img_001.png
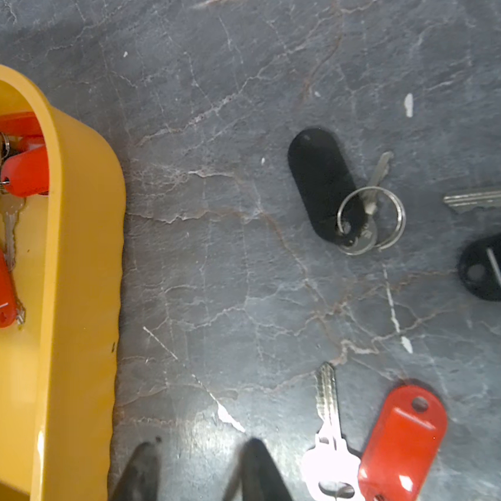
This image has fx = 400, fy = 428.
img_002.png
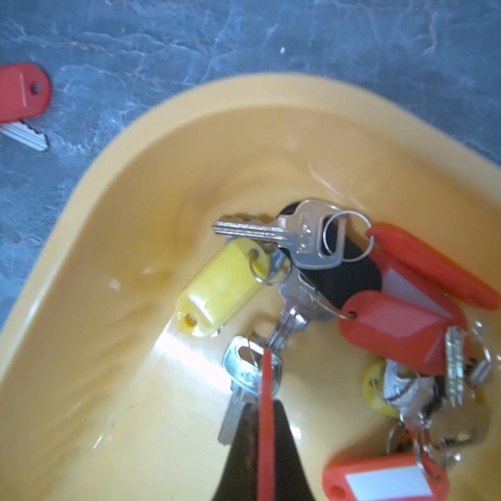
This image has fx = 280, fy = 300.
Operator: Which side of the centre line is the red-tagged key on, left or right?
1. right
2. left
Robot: 2
